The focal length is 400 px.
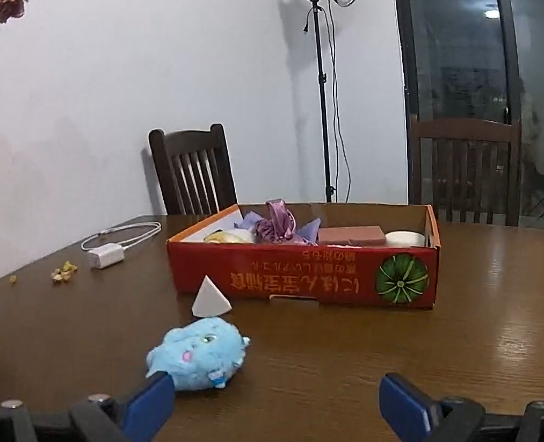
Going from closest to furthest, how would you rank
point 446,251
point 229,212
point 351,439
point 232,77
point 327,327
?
point 351,439 < point 327,327 < point 446,251 < point 229,212 < point 232,77

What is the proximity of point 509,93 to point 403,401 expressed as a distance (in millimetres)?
2133

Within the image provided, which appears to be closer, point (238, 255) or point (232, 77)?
point (238, 255)

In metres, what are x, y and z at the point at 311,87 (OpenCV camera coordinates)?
(0.206, -0.718, 2.053)

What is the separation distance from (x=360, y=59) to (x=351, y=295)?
5.914ft

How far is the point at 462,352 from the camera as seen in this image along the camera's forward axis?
31.4 cm

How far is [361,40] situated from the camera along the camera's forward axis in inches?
74.69

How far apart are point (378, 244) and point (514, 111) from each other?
5.629ft

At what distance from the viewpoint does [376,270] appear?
1.338 ft

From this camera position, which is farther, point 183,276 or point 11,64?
point 11,64

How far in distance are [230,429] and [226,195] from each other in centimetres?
117.3

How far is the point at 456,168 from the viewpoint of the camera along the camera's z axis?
135.9cm

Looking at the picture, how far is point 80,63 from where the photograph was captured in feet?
2.824

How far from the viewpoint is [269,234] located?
1.868ft

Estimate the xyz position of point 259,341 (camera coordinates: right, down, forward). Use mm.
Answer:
(-12, 116, 372)

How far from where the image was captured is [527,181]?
1.867 metres

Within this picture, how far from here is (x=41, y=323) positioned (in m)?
0.452

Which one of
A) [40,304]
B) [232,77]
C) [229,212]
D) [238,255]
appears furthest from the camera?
[232,77]

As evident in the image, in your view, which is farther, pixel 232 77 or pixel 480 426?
pixel 232 77

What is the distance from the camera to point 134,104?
1.051 metres

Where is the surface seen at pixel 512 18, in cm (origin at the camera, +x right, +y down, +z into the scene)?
(122.0, -111.8, 161.5)

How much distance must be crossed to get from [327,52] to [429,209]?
163.3 centimetres

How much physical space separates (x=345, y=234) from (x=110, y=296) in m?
0.349
